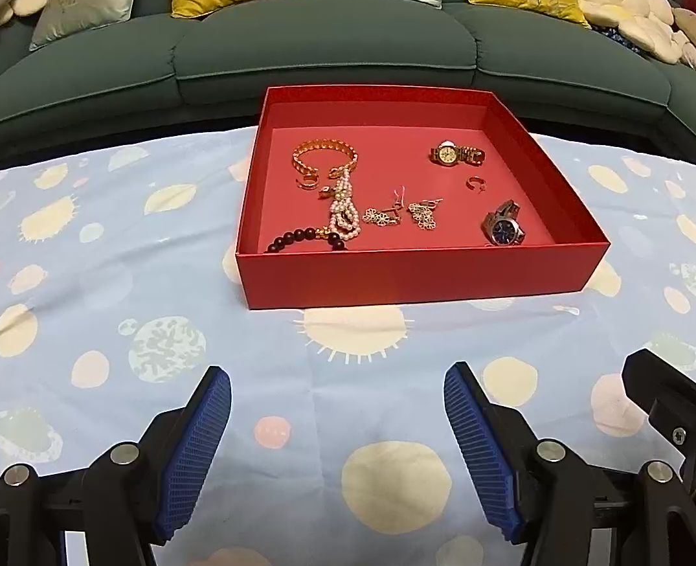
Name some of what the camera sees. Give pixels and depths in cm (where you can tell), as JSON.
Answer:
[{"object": "small ring", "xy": [476, 184]}, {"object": "red tray", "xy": [422, 277], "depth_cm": 23.2}, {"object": "pearl strand", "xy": [344, 216]}, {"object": "gold watch", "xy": [453, 154], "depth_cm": 35.4}, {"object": "gold bracelet", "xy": [322, 154]}, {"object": "dark watch", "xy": [504, 225], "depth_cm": 28.3}]

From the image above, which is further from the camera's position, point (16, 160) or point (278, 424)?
point (16, 160)

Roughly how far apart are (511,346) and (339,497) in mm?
135

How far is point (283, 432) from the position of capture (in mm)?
196

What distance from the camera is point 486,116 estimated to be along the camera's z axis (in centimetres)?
39.3

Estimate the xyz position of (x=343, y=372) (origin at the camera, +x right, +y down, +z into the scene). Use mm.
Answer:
(-2, 49, 220)

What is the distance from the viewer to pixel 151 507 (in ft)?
0.20

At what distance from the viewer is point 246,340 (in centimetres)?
23.1

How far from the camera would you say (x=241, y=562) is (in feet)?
0.49

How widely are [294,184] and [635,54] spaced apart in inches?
49.02

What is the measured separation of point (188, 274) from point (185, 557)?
0.602 ft

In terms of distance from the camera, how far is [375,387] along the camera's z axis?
0.21 metres

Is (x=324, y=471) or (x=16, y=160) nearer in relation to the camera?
(x=324, y=471)

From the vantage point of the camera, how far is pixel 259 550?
0.508 feet

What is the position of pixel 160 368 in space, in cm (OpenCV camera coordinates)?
(-11.1, 5.1, 21.6)

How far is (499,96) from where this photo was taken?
0.86 m

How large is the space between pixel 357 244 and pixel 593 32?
1.23m

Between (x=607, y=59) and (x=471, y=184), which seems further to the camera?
(x=607, y=59)
